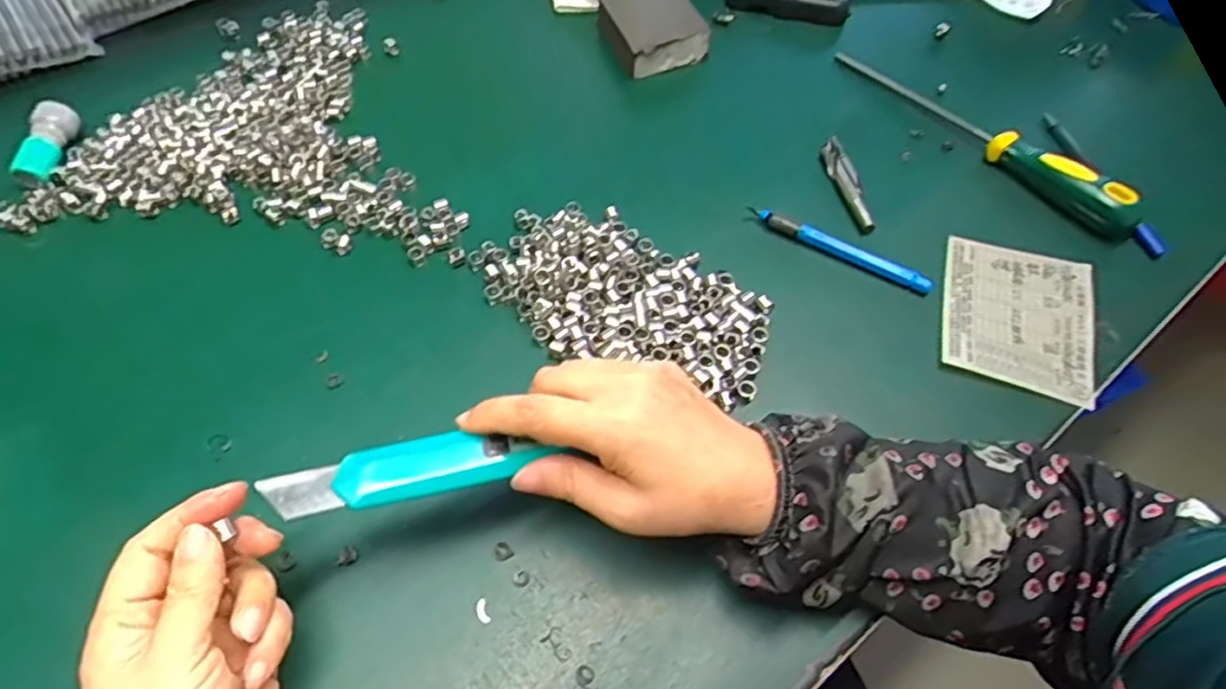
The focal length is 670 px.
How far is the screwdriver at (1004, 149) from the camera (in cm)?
48.9
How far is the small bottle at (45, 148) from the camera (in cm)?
45.3
